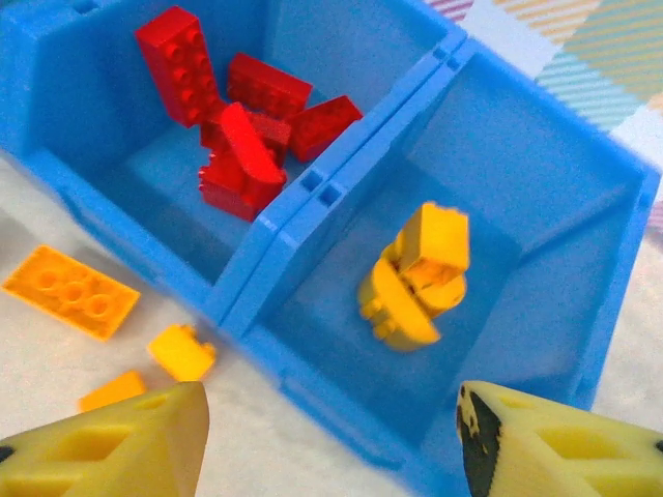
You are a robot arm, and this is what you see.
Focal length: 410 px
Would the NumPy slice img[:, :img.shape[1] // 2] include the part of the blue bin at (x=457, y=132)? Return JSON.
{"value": "no"}
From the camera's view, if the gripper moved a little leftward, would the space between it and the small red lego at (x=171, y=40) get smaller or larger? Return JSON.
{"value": "smaller"}
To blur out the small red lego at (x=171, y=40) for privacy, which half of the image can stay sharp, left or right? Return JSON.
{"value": "right"}
